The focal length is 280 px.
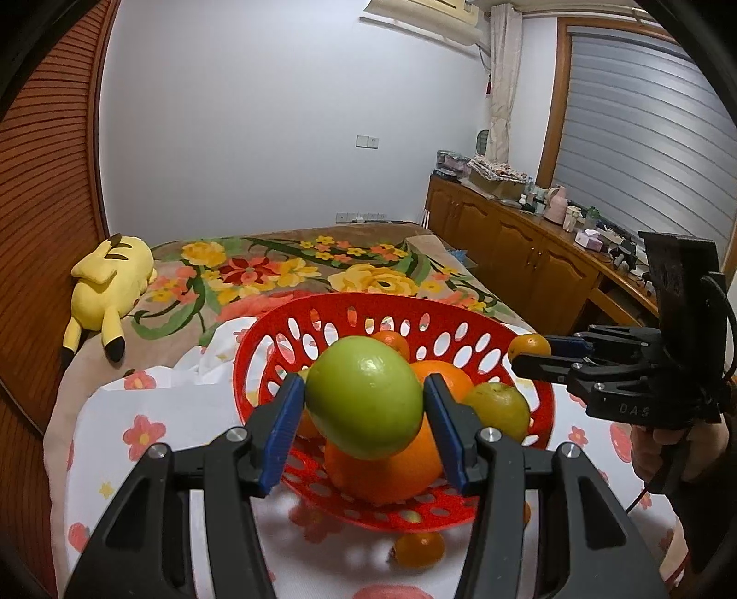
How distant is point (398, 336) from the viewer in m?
0.280

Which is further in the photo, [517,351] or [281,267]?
[281,267]

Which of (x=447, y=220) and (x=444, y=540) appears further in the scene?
(x=447, y=220)

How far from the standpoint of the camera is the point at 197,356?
56.3cm

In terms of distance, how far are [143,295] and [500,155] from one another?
7.434 ft

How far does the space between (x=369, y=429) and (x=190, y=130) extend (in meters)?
2.000

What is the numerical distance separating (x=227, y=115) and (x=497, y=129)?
187.0 centimetres

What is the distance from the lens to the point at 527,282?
4.695ft

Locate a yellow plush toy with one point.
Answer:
(108, 285)

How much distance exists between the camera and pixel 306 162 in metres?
1.744

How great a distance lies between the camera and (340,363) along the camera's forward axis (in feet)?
0.361

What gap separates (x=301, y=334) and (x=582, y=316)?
147.9 cm

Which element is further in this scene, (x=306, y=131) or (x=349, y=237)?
(x=306, y=131)

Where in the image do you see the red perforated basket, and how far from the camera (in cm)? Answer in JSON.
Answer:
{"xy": [285, 342], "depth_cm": 25.0}

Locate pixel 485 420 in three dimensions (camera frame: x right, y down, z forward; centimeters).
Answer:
(7.9, 7.6, 16.4)

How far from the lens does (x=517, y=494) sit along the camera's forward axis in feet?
0.165

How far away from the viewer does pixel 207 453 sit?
0.064 m

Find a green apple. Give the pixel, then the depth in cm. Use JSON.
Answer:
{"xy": [363, 397], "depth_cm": 10.1}

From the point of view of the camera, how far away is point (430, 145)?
1953 mm

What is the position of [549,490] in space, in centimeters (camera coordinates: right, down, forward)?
(5.5, 5.5, 5.7)
